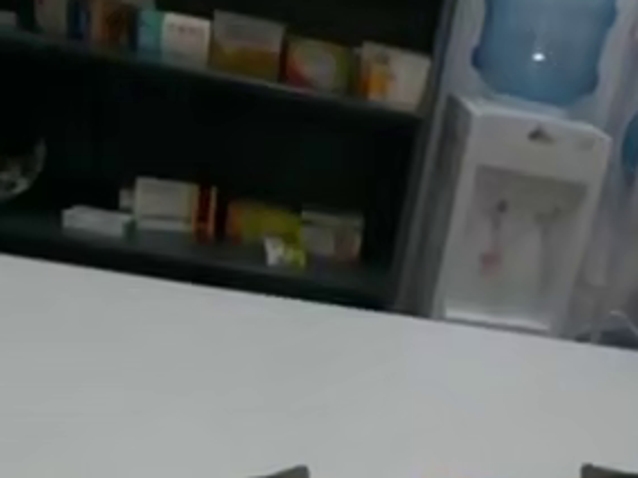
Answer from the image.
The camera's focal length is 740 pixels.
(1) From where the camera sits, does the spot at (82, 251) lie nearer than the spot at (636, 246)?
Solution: yes
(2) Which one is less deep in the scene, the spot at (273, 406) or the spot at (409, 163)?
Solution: spot at (273, 406)
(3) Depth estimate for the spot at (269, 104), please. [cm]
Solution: 176
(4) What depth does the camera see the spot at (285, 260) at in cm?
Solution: 161
